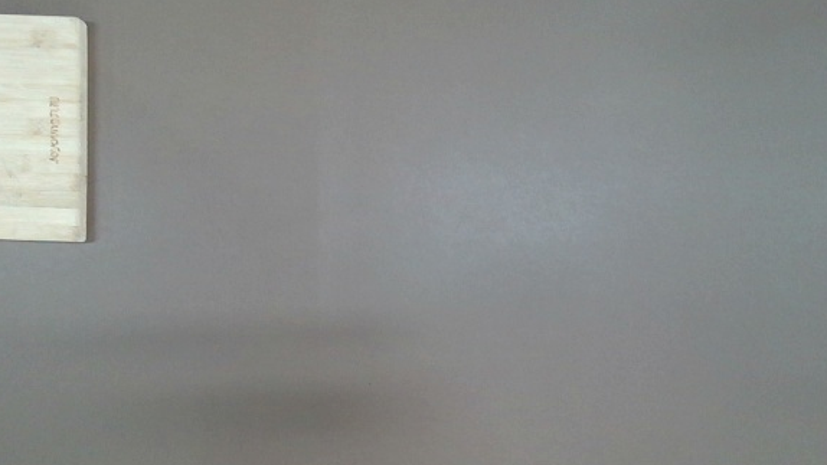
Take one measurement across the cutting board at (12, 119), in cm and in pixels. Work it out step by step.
Real size ≈ 23.6 cm
Edges: (12, 16), (12, 239)
Size in pixels = 239 − 16 = 223 px
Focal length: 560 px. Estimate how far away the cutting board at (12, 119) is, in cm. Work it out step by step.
Distance from the camera = focal length × real size ÷ size in pixels = 560 × 23.6 ÷ 223 = 59.3 cm
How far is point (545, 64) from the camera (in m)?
0.590
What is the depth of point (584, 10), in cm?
58.4
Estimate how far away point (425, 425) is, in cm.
62.3
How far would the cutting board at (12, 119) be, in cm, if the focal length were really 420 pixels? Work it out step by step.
Distance from the camera = focal length × real size ÷ size in pixels = 420 × 23.6 ÷ 223 = 44.4 cm
